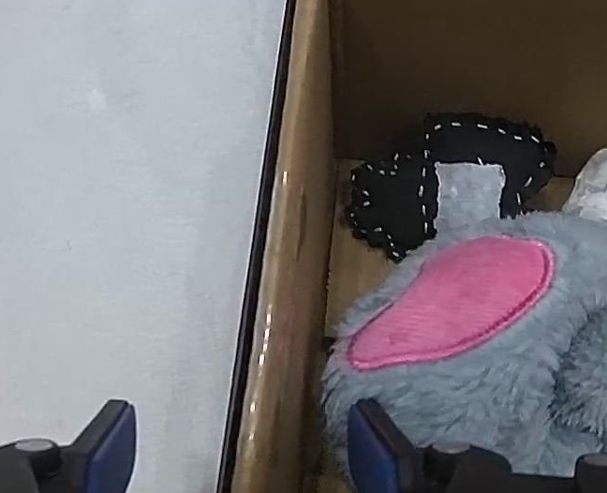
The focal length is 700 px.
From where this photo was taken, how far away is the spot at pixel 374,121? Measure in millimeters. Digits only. 226
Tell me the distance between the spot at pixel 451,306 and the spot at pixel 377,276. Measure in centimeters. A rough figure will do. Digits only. 7
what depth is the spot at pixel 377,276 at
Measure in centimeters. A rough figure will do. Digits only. 23
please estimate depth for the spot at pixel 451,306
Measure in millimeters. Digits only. 156
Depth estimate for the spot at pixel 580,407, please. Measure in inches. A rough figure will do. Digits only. 6
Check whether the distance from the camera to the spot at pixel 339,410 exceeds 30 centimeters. nope
